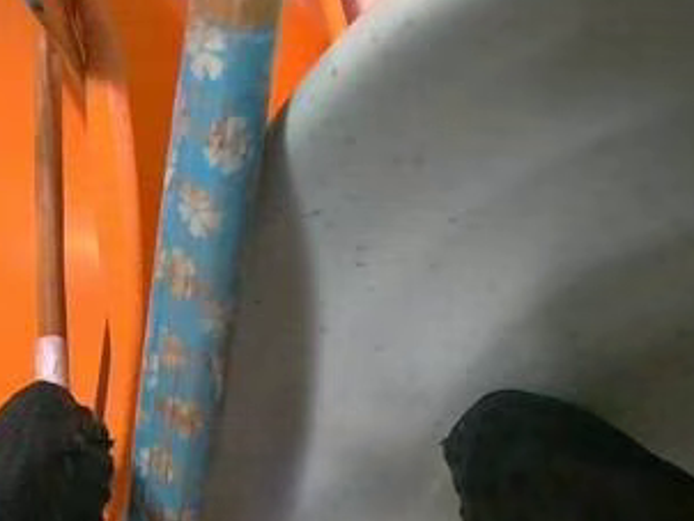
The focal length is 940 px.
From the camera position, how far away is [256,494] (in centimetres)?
10.2

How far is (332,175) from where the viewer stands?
0.274 ft

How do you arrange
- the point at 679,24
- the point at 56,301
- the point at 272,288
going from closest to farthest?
the point at 679,24 < the point at 272,288 < the point at 56,301

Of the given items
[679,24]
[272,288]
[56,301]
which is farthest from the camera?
[56,301]

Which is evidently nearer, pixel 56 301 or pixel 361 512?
pixel 361 512

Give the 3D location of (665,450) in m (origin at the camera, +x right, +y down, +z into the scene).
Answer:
(0.033, 0.020, 0.101)

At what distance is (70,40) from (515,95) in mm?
110

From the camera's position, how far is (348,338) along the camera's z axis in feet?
0.314

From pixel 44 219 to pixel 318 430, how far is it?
19.0 centimetres

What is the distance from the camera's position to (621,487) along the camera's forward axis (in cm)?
7.9

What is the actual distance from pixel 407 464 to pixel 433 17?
53mm

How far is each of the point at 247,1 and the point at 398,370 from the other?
4.1cm

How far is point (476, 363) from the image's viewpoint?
0.100 m

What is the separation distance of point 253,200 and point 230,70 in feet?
0.038

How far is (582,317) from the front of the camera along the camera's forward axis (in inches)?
3.75

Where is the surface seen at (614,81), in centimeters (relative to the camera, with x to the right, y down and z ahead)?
(2.0, -1.3, 7.5)

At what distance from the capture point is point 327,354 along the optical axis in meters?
0.096

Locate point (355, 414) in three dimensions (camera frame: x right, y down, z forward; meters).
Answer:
(0.001, 0.017, 0.101)

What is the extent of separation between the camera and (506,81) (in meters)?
0.076

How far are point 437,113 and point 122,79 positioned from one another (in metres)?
0.108

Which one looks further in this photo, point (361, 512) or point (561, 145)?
point (361, 512)

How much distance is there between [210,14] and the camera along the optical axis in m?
0.079
